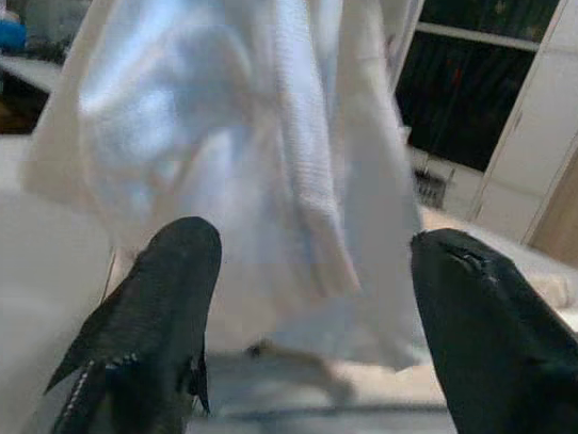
(1) From the camera's viewpoint, is the surface at (x=231, y=413) closer in than the surface at (x=112, y=305)? Return a boolean.
Solution: false
(2) From the camera's viewpoint, is the surface at (x=1, y=298) closer in than the surface at (x=510, y=289)? Return a boolean.
Solution: false
(3) Checking: how far is the surface at (x=145, y=283) from my camera right now?
Solution: 6.8 cm
(4) Estimate the real-world distance between the surface at (x=112, y=305) and the surface at (x=231, y=413).
Solution: 20.7 cm
(5) So how far is the surface at (x=145, y=283) from the surface at (x=510, y=289)?
Solution: 5.9 cm
